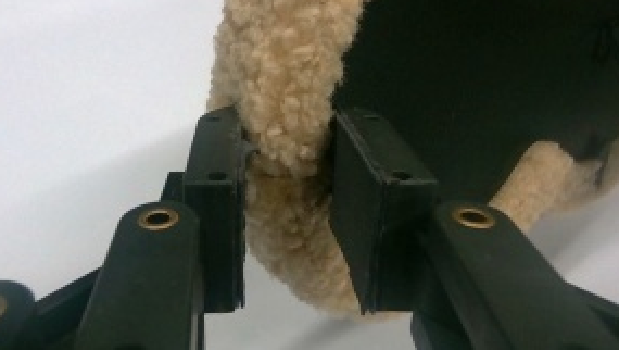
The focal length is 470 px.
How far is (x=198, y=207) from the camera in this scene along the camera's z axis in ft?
0.263

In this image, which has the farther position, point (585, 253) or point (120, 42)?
point (120, 42)

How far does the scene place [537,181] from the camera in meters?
0.183

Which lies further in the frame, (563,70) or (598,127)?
(598,127)

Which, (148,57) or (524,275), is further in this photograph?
(148,57)

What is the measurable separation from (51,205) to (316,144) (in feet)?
0.452

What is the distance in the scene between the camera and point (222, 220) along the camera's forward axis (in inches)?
3.20

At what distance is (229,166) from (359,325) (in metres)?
0.117

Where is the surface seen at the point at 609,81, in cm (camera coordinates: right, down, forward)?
(10.8, -3.4, 18.2)

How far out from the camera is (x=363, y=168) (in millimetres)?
89

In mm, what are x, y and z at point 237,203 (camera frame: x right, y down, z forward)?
(-13, 5, 83)

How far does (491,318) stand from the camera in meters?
0.061

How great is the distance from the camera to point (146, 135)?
0.721 feet

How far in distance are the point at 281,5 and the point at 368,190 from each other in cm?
4.3

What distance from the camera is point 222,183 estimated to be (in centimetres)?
8.0

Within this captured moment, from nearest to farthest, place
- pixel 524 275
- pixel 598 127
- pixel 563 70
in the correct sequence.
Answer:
1. pixel 524 275
2. pixel 563 70
3. pixel 598 127

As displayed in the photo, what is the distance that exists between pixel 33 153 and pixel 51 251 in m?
0.054

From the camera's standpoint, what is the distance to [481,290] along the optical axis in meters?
0.065

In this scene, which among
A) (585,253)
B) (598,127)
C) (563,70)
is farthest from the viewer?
(585,253)

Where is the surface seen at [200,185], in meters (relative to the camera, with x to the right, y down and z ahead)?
(-0.019, 0.002, 0.079)

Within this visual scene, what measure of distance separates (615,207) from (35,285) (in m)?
0.261

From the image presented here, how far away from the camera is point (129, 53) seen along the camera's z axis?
0.836 feet
